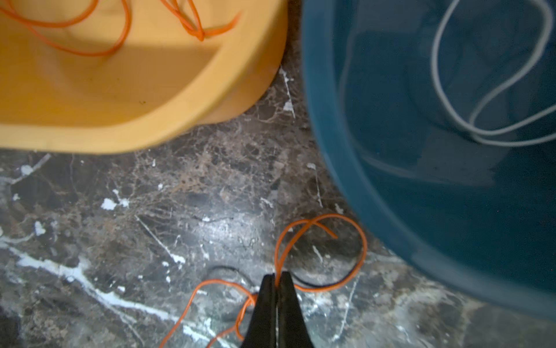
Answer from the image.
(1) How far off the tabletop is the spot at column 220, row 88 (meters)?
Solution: roughly 0.066 meters
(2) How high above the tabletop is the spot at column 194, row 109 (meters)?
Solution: roughly 0.066 meters
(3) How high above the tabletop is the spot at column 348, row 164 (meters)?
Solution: roughly 0.066 meters
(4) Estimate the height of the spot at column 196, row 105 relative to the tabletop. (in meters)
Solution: roughly 0.066 meters
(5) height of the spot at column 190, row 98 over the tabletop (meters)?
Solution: roughly 0.066 meters
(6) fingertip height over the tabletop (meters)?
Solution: roughly 0.022 meters
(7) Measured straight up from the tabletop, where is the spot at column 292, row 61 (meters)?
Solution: roughly 0.000 meters
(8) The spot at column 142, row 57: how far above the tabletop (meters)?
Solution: roughly 0.000 meters
